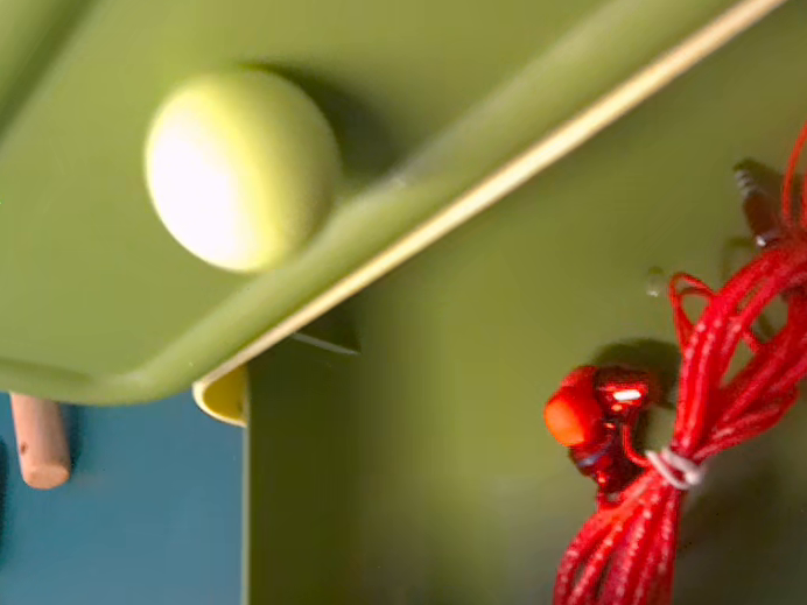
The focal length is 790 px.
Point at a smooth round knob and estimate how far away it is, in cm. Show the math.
Location: (240, 149)
Endpoints: (173, 234), (309, 98)
Span in the image = √((309 - 173)² + (234 - 98)²) = 192 px
True span ≈ 2.2 cm
Depth = focal length · true span / span in the image = 790 · 2.2 / 192 = 9.1 cm
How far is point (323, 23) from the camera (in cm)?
9.2
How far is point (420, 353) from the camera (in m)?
0.22
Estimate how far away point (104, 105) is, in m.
0.10
